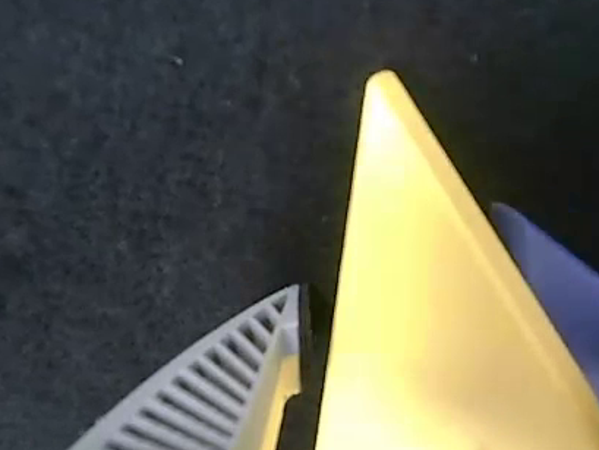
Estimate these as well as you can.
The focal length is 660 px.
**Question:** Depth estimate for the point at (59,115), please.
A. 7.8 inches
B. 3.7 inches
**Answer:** B

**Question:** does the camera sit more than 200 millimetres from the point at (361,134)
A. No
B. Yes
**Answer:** A

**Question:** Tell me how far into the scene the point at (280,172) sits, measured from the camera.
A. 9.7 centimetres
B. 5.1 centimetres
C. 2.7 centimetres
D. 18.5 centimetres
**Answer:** A

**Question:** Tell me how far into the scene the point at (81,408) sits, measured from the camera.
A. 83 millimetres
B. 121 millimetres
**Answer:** B

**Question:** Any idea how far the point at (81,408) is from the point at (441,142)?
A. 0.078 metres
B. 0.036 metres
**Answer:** A

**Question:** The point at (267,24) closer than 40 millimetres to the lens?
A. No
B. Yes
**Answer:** A

